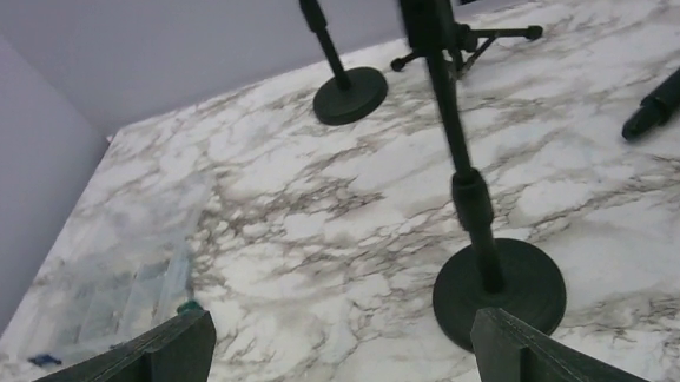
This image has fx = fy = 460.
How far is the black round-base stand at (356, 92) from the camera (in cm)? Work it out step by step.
Real span ≈ 10.6 cm
Opposite edges: (315, 115), (384, 78)
Span in the image = sqrt((384 - 315)^2 + (115 - 78)^2) = 78 px
Depth = focal length * real span / span in the image = 460 * 10.6 / 78 = 62.5 cm
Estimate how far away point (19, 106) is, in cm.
75.5
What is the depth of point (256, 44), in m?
0.738
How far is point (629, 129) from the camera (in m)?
0.427
